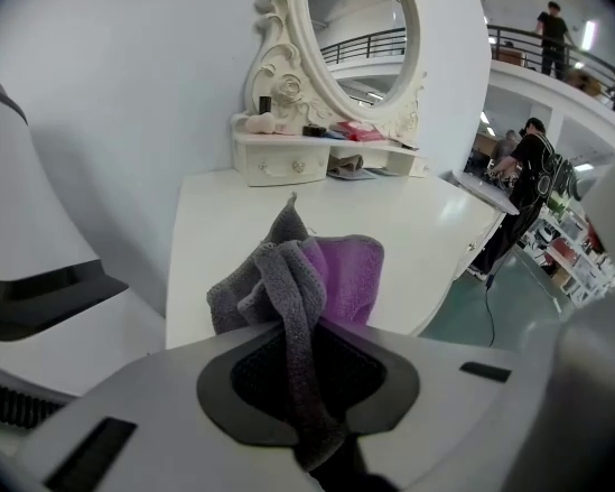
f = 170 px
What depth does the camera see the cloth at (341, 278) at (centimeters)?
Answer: 12.3 centimetres.
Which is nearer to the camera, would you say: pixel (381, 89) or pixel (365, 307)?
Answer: Pixel (365, 307).
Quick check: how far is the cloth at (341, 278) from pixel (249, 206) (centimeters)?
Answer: 18.6 centimetres.
